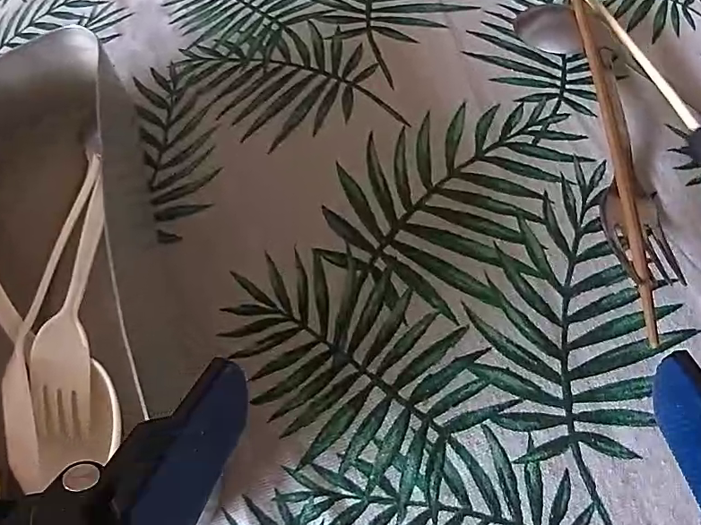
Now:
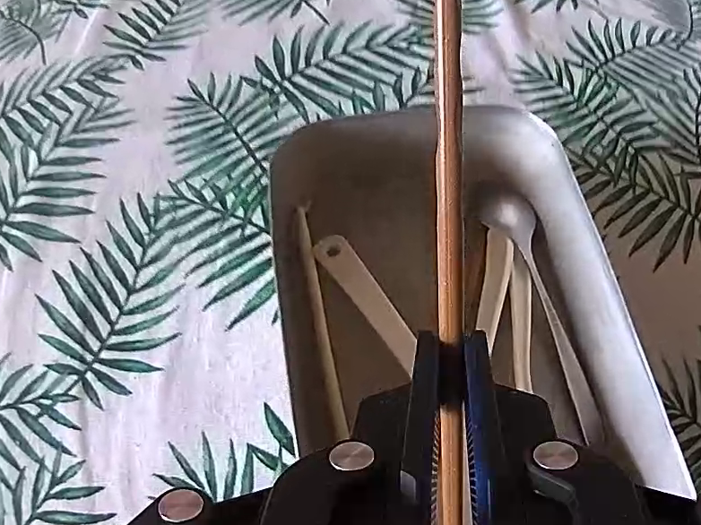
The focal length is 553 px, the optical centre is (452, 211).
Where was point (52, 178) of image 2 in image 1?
out of view
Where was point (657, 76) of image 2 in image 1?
out of view
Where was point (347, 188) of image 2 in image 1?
out of view
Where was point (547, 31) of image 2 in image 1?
out of view
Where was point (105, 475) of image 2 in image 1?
out of view
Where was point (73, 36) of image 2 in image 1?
out of view
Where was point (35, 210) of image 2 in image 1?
out of view
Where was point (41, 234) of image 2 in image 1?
out of view
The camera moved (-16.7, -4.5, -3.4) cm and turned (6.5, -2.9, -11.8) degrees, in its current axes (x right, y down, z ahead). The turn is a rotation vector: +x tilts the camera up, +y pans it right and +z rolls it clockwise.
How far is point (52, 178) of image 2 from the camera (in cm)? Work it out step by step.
Match in image 1: out of view, so can't triangulate
Depth ≈ 24.9 cm
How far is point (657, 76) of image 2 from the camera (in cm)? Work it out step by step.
Match in image 1: out of view, so can't triangulate
Depth ≈ 36.0 cm
